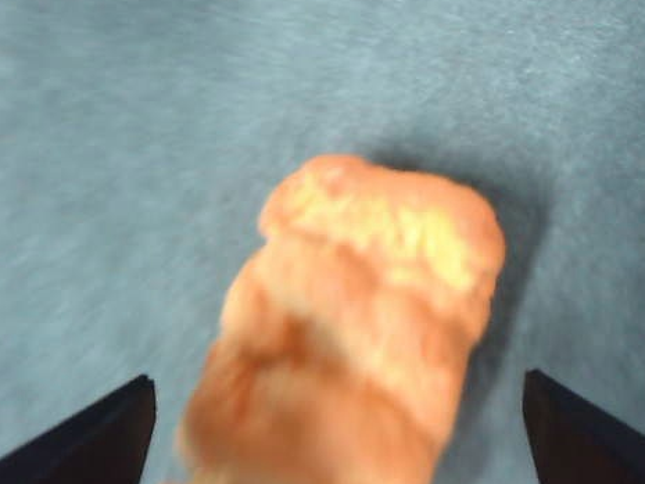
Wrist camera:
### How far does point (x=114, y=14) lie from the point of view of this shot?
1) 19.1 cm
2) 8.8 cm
1

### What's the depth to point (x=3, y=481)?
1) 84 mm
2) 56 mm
1

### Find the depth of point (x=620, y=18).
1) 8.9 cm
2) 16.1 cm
2

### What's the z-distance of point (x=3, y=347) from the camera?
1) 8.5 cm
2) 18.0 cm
2

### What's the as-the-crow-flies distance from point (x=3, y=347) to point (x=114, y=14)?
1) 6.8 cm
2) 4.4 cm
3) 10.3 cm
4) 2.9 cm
3

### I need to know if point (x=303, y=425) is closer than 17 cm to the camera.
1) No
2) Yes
2

